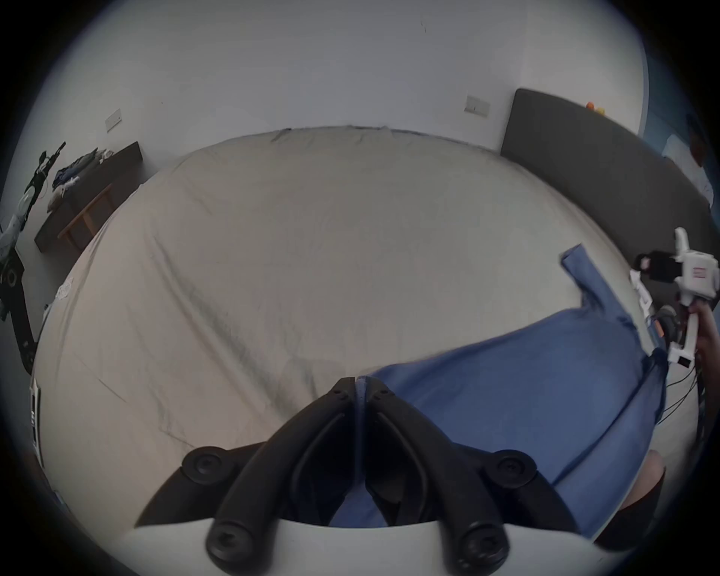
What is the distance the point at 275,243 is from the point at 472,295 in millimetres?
247

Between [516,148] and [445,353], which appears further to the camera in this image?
[516,148]

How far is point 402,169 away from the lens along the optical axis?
1.511 feet

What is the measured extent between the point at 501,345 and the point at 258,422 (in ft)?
0.74

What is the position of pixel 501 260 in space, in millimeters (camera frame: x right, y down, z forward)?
(203, -41, 263)

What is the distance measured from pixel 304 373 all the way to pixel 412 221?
254mm

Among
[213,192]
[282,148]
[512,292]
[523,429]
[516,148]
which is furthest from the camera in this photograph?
[516,148]

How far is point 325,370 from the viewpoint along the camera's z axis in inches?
6.35

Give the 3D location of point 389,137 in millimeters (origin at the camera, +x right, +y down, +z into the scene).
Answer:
(124, -640, 746)

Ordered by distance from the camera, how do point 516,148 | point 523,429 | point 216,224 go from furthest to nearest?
1. point 516,148
2. point 216,224
3. point 523,429

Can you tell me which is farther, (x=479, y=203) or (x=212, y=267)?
(x=479, y=203)

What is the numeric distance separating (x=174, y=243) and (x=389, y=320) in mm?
355

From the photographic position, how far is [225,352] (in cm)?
16.1

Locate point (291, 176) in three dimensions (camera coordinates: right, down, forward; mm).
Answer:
(-147, -242, 405)

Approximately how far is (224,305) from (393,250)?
203mm

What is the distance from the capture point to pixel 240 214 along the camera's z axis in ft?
1.00

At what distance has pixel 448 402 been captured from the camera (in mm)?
144

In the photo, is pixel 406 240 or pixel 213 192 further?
pixel 213 192

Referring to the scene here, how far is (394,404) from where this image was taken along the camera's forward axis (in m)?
0.08

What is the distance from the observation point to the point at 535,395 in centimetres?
14.5

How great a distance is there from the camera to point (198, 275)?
217mm

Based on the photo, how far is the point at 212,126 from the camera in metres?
0.70

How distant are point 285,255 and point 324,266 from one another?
2.06 inches
